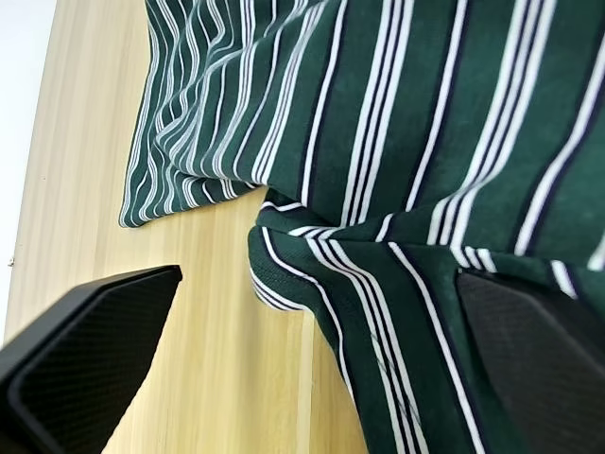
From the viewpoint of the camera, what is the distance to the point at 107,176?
0.289m

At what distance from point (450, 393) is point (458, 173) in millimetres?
67

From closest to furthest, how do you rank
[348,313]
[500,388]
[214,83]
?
[500,388], [348,313], [214,83]

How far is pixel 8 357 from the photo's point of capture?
47mm

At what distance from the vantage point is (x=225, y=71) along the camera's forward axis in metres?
0.165

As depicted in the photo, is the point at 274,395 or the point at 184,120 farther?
the point at 184,120

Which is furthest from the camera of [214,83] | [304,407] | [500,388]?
[214,83]

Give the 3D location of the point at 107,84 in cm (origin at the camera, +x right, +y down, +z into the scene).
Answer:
(-22.6, -18.3, 32.5)

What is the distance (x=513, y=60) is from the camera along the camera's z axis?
85 mm

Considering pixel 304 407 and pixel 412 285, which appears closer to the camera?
pixel 412 285

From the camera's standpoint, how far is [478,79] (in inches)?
3.56

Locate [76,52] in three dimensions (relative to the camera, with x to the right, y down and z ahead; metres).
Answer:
(-0.340, -0.286, 0.417)

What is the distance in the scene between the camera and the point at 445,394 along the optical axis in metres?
0.077

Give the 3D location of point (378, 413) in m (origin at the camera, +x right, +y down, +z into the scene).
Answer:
(0.023, 0.054, 0.092)

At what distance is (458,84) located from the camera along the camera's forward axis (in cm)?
9.4

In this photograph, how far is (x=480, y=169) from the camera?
91mm

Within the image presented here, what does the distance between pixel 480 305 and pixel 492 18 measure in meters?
0.088

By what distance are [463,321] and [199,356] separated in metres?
0.148

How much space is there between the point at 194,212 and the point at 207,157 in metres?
0.039

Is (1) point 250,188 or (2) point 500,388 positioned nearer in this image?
(2) point 500,388

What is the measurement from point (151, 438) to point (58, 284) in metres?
0.259

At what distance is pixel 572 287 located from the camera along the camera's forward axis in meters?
0.066

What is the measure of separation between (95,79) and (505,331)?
0.474 metres
